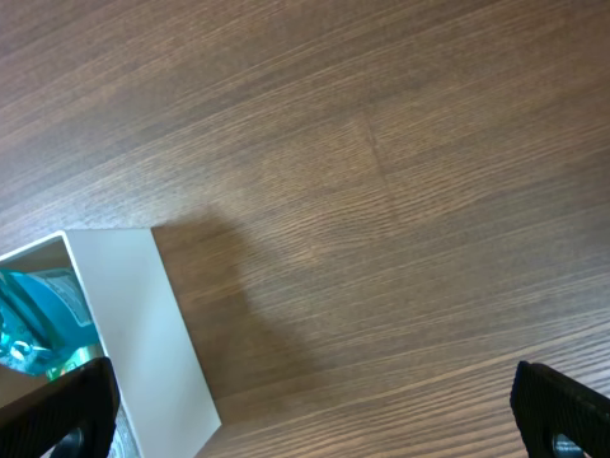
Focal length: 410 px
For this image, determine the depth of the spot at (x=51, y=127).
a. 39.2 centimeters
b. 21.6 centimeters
a

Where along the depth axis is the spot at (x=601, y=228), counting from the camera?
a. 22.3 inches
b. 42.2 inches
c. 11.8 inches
c

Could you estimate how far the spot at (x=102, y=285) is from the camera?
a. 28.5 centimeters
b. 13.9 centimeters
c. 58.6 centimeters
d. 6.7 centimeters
a

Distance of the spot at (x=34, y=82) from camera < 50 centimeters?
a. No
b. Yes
b

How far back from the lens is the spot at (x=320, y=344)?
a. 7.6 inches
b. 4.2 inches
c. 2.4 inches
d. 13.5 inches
d

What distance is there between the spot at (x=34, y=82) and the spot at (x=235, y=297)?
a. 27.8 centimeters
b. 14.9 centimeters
a

